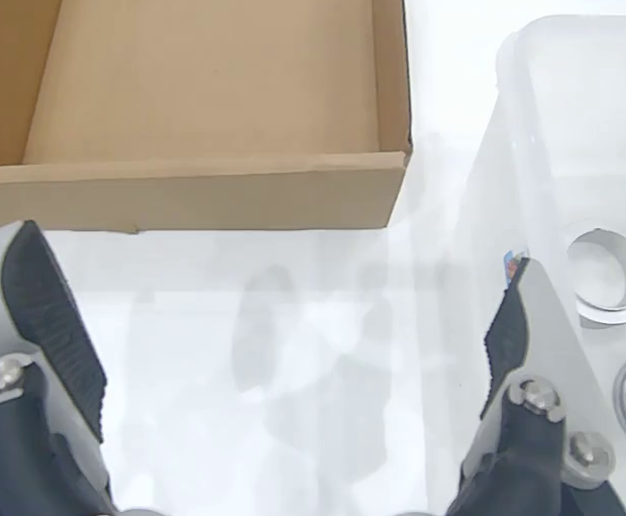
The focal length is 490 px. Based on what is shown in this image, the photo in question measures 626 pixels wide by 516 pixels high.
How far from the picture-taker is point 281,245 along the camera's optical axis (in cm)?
24.2

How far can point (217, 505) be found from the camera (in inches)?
8.24

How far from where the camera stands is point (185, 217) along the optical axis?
0.22 metres

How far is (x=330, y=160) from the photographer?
17.7 cm

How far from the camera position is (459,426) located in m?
0.22

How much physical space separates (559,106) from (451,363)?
11.6 centimetres

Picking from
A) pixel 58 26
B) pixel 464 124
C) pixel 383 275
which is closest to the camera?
pixel 383 275

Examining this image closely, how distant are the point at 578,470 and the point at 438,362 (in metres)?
0.14

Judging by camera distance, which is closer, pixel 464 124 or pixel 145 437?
pixel 145 437

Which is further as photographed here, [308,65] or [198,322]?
[308,65]

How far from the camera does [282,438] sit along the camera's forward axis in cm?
21.7

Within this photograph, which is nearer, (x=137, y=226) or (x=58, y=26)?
(x=137, y=226)

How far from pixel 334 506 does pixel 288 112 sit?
0.20 meters

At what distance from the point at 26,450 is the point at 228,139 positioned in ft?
0.70

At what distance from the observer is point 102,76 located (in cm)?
27.8

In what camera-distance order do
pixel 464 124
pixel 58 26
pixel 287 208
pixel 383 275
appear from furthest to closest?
pixel 58 26, pixel 464 124, pixel 383 275, pixel 287 208

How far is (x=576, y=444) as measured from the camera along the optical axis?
88mm

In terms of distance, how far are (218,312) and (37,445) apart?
16.3cm

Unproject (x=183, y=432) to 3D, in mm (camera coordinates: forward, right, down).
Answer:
(218, -59, 80)

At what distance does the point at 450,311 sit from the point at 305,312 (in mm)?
66

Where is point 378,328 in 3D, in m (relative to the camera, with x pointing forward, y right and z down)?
(0.230, 0.030, 0.033)

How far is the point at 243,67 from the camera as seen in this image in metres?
0.27

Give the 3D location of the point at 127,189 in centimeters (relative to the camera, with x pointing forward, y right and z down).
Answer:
(19.0, -7.6, -2.8)
